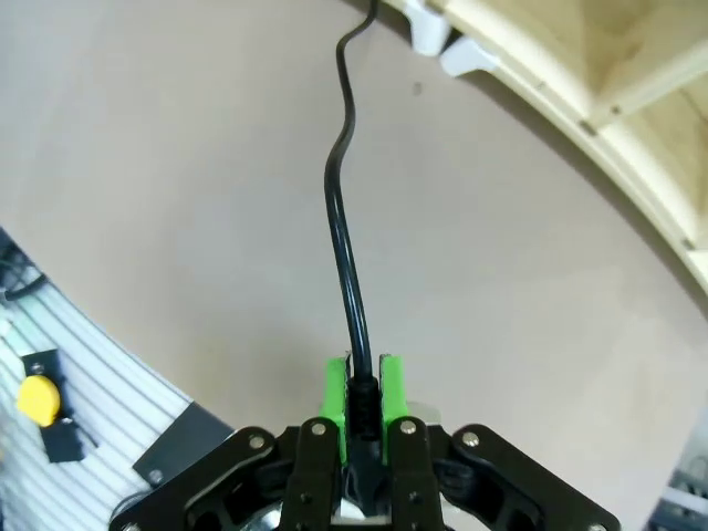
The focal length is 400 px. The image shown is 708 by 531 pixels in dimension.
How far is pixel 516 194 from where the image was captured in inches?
14.63

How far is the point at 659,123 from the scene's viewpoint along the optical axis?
0.343 metres

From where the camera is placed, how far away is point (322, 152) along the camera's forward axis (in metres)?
0.344

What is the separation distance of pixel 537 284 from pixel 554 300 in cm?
2.7

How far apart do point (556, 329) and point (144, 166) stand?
424 mm

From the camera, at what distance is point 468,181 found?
0.364 metres

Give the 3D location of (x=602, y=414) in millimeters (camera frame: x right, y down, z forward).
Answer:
(278, 158, 370)

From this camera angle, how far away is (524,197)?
0.373 meters

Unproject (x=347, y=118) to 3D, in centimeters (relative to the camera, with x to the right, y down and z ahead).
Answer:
(-0.6, -14.0, 34.4)

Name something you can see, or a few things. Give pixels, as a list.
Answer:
- cable (341,224)

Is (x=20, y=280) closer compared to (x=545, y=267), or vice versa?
(x=545, y=267)

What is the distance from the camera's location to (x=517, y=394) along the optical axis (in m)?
0.354

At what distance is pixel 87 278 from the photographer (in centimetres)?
29.7

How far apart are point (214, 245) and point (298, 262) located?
0.073 m

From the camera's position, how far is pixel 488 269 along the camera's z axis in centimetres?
36.0

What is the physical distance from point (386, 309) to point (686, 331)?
43.1cm

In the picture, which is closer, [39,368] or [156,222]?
[156,222]

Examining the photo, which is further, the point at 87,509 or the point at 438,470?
the point at 87,509
